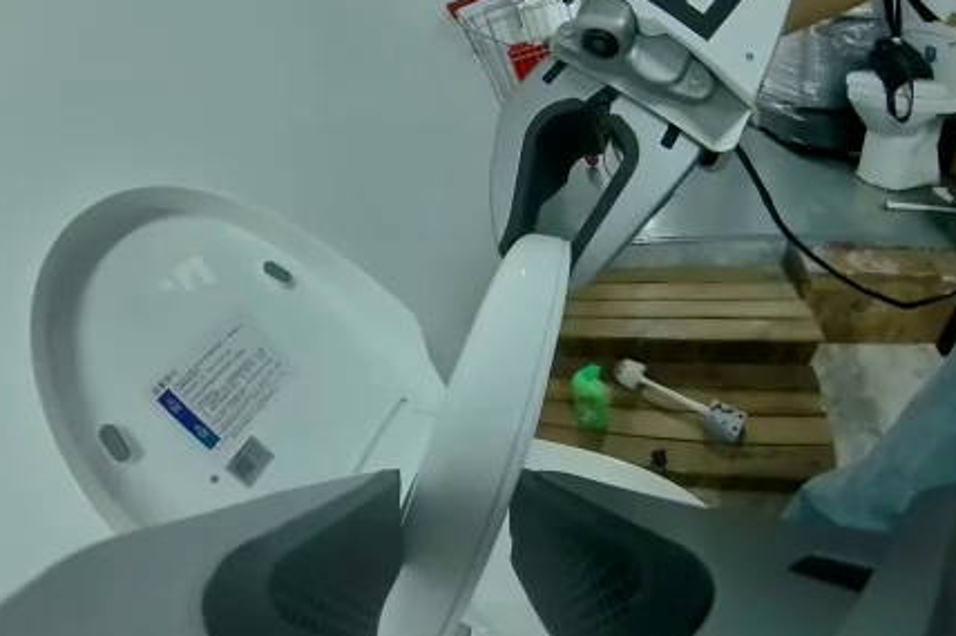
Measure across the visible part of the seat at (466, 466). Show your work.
Actual span ~ 2.7 cm
Opposite edges: (426, 453), (515, 483)
Span in the image = sqrt((515 - 426)**2 + (483 - 453)**2) = 94 px
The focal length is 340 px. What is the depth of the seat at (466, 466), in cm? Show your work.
Distance = focal length * actual span / span in the image = 340 * 2.7 / 94 = 9.8 cm
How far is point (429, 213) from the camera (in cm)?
81.9
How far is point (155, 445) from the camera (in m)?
0.261
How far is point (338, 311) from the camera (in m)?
0.464
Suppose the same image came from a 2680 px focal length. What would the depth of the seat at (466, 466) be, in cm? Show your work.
Distance = focal length * actual span / span in the image = 2680 * 2.7 / 94 = 77.0 cm
